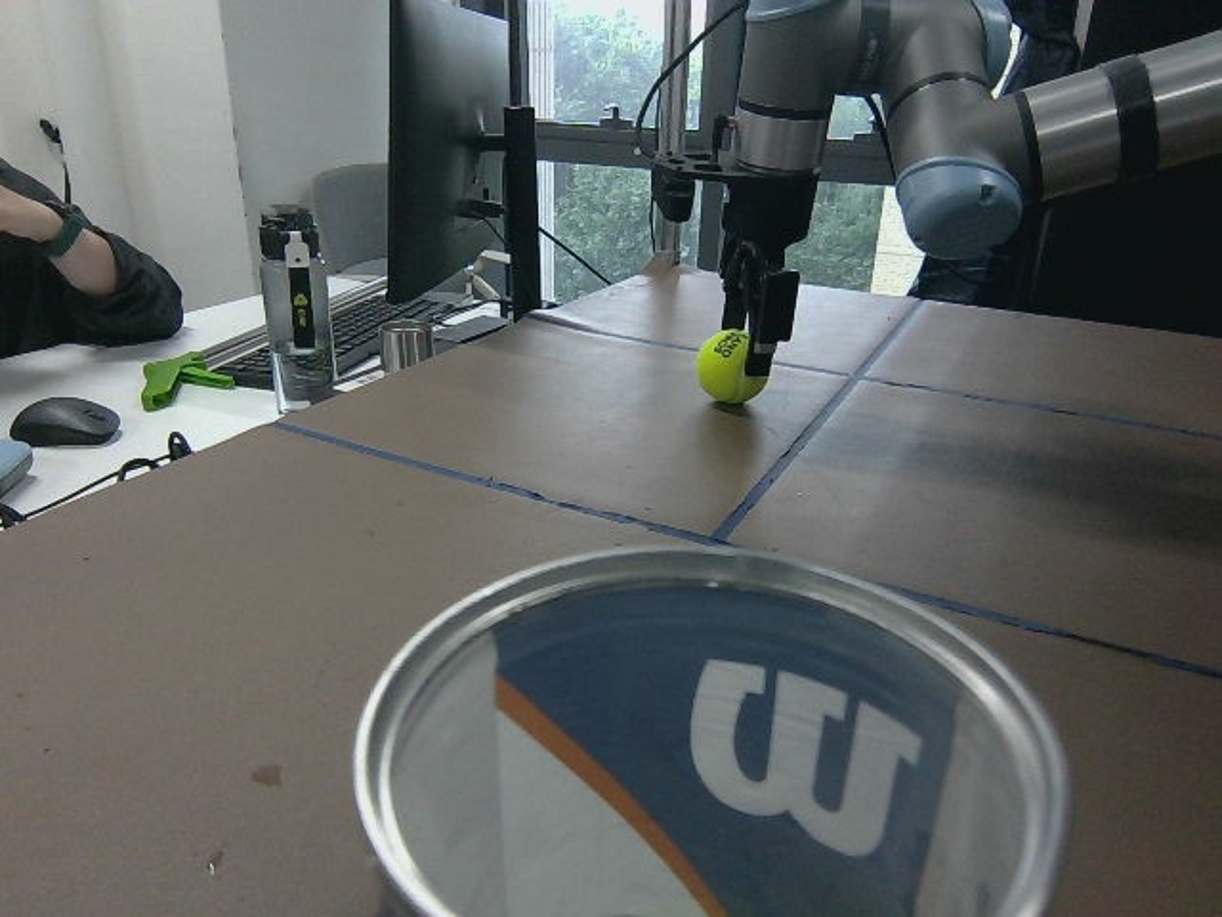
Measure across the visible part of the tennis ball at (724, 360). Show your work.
Physical size ≈ 6.5 cm
Endpoints: (713, 336), (743, 402)
Size in the image = √((743 − 713)² + (402 − 336)²) = 72 px
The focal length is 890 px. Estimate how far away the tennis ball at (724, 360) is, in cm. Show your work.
Depth = focal length × physical size / size in the image = 890 × 6.5 / 72 = 80.3 cm
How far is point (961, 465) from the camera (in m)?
0.704
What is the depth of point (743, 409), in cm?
80.6
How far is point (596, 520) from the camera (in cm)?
59.8
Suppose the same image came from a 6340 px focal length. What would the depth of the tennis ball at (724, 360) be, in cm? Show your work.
Depth = focal length × physical size / size in the image = 6340 × 6.5 / 72 = 572.4 cm
